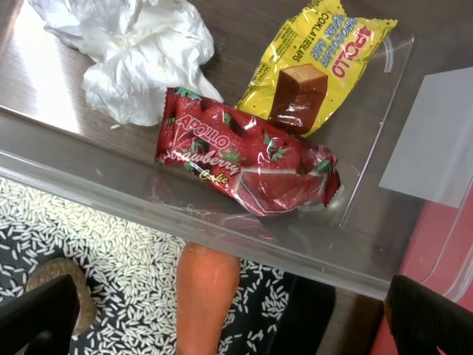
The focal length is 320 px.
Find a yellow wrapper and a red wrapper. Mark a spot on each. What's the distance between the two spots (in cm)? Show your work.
Yellow wrapper: at (325, 43), depth ≈ 18.6 cm
Red wrapper: at (268, 168), depth ≈ 18.6 cm
Difference in the image plane ≈ 8.0 cm
Depth difference = 18.6 - 18.6 = 0.0 cm
Distance = sqrt(difference in the image plane^2 + depth difference^2) = sqrt(8.0^2 + 0.0^2) = 8.0 cm
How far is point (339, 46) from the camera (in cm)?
18.6
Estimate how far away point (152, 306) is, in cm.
21.9
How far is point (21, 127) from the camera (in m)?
0.185
